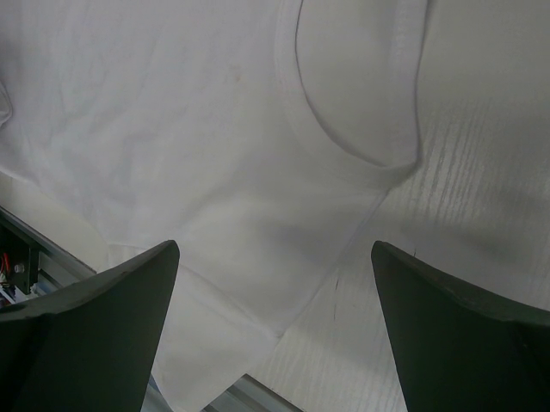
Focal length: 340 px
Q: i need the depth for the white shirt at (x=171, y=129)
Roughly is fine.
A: 26 cm
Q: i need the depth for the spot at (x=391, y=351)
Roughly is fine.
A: 18 cm
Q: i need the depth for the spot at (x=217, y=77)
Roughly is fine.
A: 23 cm
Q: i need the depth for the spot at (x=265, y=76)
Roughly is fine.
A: 21 cm
